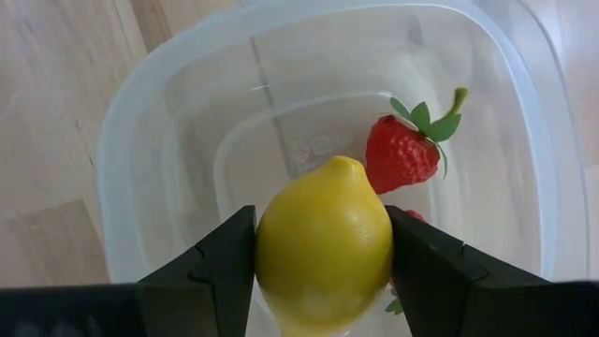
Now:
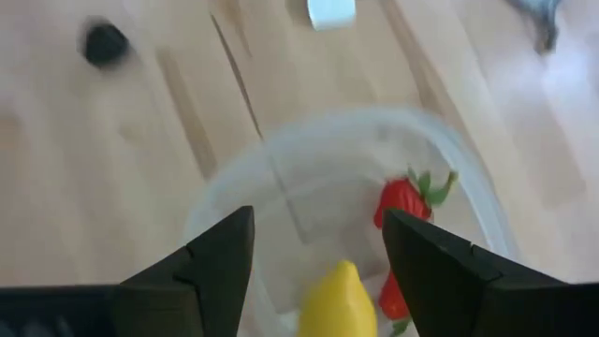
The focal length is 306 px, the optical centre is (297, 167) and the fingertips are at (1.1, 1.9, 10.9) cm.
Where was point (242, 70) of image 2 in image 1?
out of view
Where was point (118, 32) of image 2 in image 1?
out of view
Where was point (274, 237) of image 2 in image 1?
[253, 165]
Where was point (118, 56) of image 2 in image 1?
out of view
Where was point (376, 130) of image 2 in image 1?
[404, 29]
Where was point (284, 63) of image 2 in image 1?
out of view
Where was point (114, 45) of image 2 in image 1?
out of view
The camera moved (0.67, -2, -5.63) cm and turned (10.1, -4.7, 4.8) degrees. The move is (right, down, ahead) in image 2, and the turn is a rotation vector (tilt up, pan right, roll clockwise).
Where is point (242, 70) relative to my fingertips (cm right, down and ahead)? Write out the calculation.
Same point in image 1: out of view, so can't triangulate
Estimated depth ≈ 20.9 cm
Right of the camera = (x - centre x) × depth / focal length = (242 - 297) × 20.9 / 306 = -3.8 cm
Down from the camera = (y - centre y) × depth / focal length = (70 - 167) × 20.9 / 306 = -6.6 cm
From the fingertips = (right, down, depth) - fingertips = (-3.8, -6.6, 20.9) - (1.1, 1.9, 10.9) = (-4.9, -8.5, 10.0) cm
Between the fingers? no
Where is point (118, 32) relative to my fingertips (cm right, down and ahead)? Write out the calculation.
Same point in image 1: out of view, so can't triangulate
Estimated depth ≈ 18.5 cm
Right of the camera ≈ -11.0 cm
Down from the camera ≈ -8.3 cm
From the fingertips = (right, down, depth) - fingertips = (-11.0, -8.3, 18.5) - (1.1, 1.9, 10.9) = (-12.1, -10.2, 7.6) cm
Between the fingers? no
